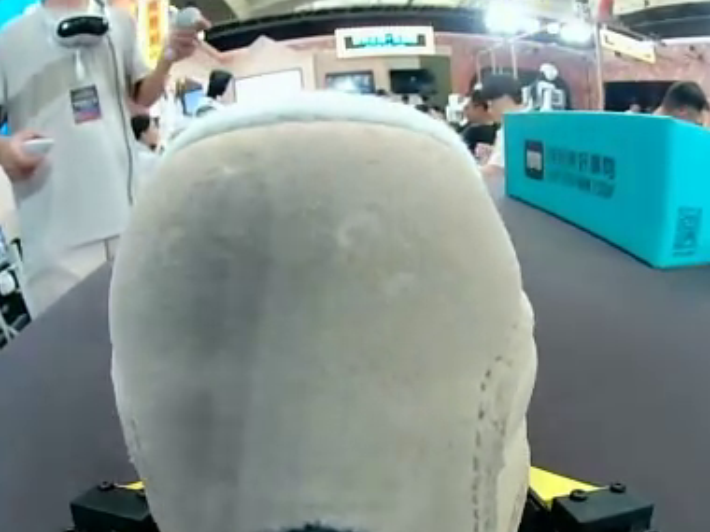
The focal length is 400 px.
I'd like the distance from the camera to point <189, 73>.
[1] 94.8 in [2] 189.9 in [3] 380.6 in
2
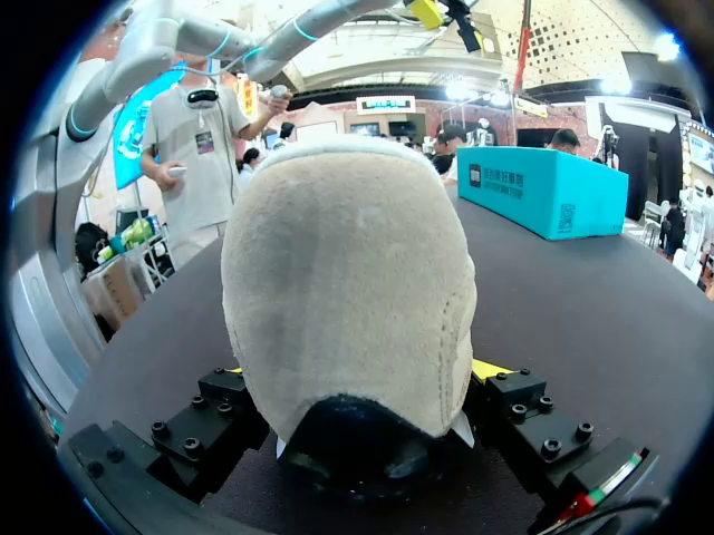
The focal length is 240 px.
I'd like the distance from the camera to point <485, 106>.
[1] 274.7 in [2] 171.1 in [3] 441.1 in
2
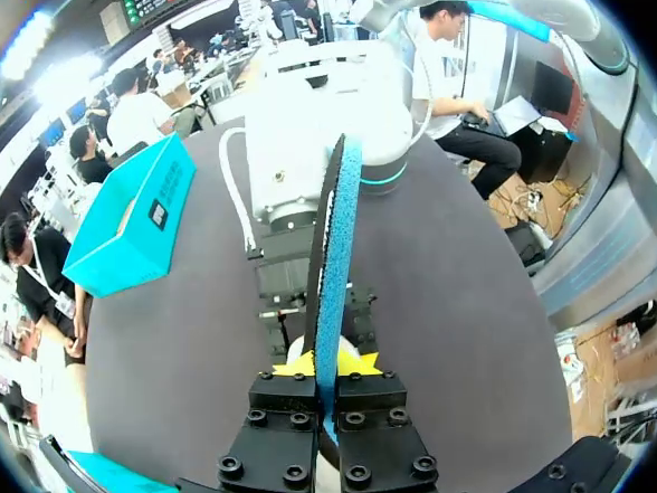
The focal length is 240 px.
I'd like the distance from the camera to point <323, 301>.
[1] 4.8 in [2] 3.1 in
2
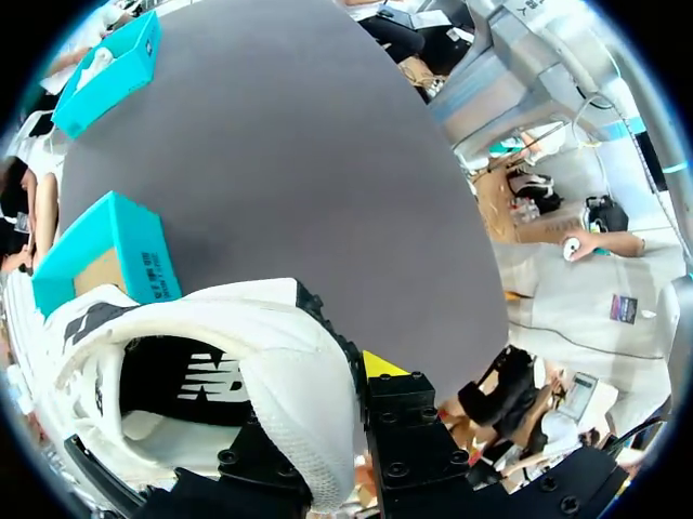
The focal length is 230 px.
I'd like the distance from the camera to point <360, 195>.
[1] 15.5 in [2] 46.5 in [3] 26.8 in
1
